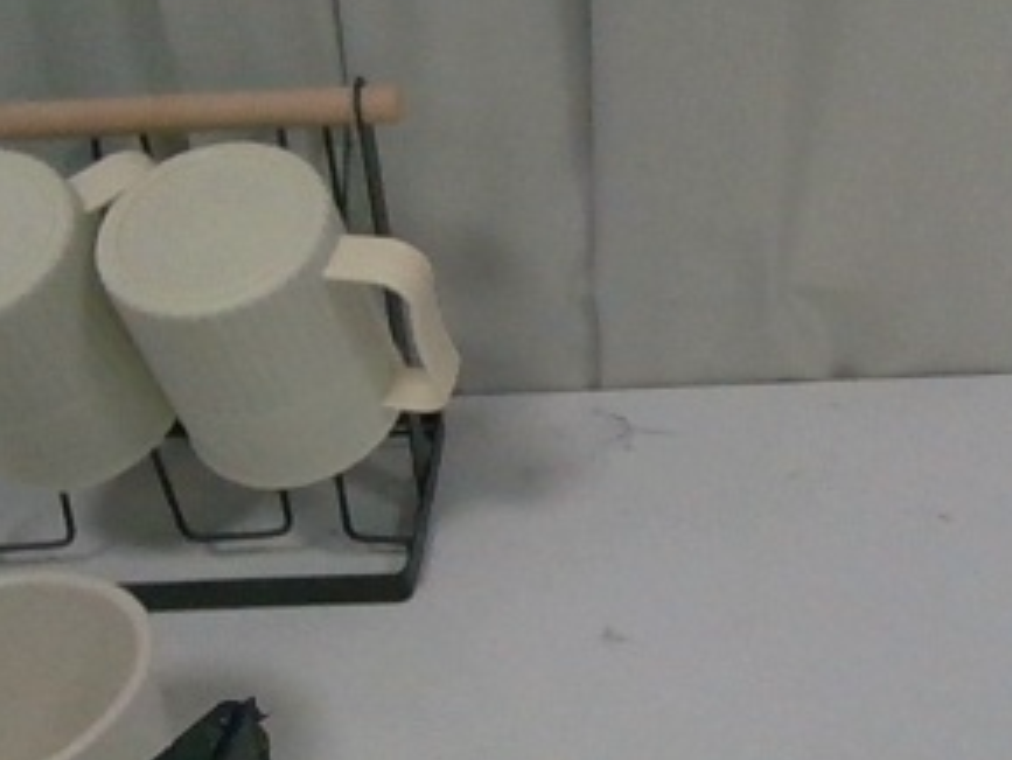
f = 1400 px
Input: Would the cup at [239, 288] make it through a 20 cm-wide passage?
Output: Yes
